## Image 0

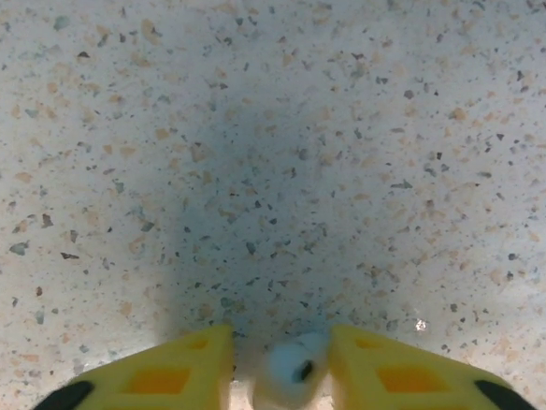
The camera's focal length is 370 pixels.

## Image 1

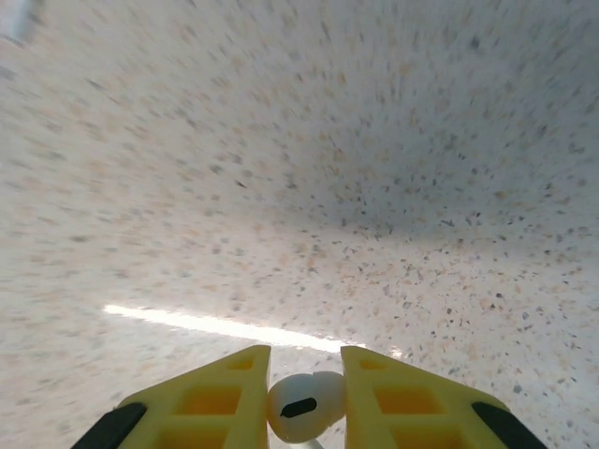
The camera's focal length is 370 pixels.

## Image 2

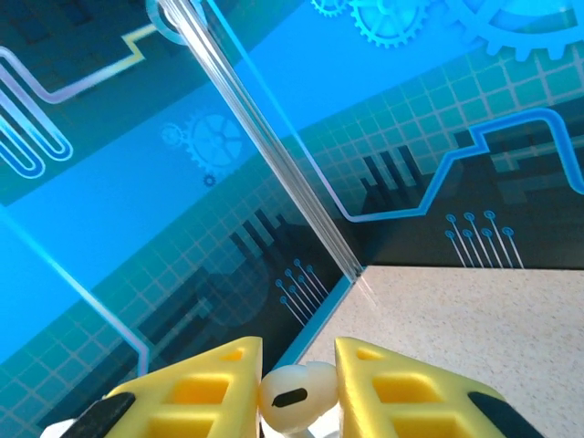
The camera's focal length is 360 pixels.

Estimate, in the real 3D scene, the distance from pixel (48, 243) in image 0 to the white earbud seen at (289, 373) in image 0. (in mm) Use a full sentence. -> The segment joining pixel (48, 243) in image 0 and the white earbud seen at (289, 373) in image 0 has a length of 67 mm.
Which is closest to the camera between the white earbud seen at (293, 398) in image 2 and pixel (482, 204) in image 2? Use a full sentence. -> Of the white earbud seen at (293, 398) in image 2 and pixel (482, 204) in image 2, nearest the camera position is the white earbud seen at (293, 398) in image 2.
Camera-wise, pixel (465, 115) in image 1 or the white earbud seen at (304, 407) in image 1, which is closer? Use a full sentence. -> Of the white earbud seen at (304, 407) in image 1 and pixel (465, 115) in image 1, the one nearer the lens is the white earbud seen at (304, 407) in image 1.
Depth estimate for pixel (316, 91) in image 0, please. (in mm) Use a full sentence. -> In camera coordinates, pixel (316, 91) in image 0 has a depth of 89 mm.
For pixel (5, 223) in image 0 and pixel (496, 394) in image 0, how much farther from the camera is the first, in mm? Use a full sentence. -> The front-to-back separation from pixel (496, 394) in image 0 back to pixel (5, 223) in image 0 is 31 mm.
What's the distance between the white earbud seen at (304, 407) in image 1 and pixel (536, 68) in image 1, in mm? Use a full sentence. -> The white earbud seen at (304, 407) in image 1 and pixel (536, 68) in image 1 are 144 mm apart.
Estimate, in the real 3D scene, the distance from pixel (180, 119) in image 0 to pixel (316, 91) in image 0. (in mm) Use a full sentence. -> The vector from pixel (180, 119) in image 0 to pixel (316, 91) in image 0 has a length of 33 mm.
